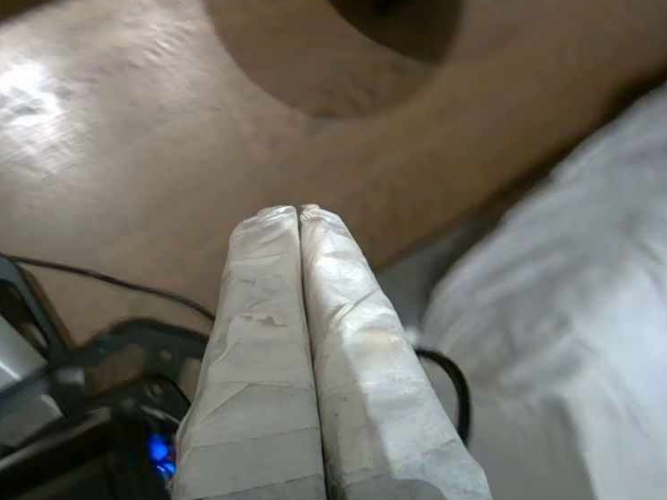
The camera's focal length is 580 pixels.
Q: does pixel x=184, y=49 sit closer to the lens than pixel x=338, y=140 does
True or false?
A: True
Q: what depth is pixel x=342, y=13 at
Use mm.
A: Approximately 1006mm
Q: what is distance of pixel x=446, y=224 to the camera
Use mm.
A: Approximately 1112mm
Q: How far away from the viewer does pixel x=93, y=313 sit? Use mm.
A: Approximately 844mm
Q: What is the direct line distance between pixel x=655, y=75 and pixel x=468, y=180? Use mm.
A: Approximately 488mm
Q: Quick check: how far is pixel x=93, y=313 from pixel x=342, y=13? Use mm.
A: Approximately 645mm
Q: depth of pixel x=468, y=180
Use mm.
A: Approximately 1128mm
